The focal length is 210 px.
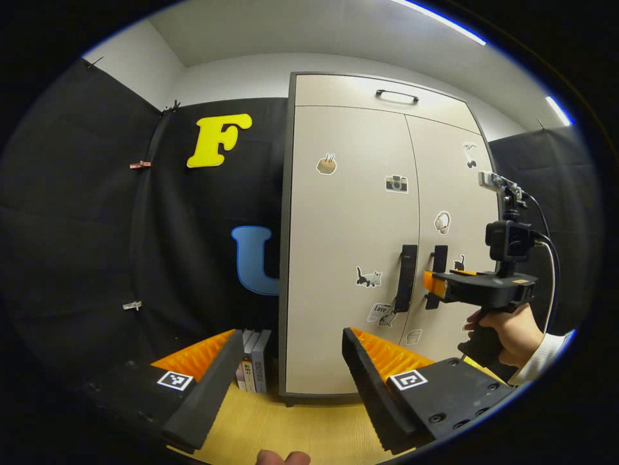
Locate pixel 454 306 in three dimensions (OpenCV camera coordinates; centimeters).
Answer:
(33.6, 18.8, 36.3)

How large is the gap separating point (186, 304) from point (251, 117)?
99.2 centimetres

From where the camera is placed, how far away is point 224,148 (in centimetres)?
76.8

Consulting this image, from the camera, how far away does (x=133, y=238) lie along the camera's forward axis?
2.011 ft

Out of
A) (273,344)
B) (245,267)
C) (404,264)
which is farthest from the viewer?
(245,267)

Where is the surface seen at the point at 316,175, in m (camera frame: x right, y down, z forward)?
(0.013, -0.121, 0.382)

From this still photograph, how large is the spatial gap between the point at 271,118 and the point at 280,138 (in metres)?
0.133

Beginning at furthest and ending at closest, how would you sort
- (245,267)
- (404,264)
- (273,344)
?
1. (245,267)
2. (273,344)
3. (404,264)

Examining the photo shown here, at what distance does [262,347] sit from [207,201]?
644mm

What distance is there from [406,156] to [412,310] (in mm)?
366

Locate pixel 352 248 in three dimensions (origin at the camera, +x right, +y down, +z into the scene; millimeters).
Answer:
(80, 33, 383)

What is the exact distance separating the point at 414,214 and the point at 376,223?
0.283ft

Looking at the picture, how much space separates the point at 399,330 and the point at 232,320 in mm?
710

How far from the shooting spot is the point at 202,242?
0.771m

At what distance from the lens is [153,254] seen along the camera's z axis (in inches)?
27.34

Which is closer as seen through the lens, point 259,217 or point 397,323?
point 397,323

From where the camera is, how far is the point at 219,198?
77.3 cm

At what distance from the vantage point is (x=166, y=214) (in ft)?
2.310

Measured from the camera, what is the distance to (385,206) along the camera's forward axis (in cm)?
38.0

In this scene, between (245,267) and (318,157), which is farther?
(245,267)

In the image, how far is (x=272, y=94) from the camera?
823 mm

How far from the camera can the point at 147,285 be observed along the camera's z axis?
0.665m

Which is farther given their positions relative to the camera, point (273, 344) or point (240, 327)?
point (240, 327)
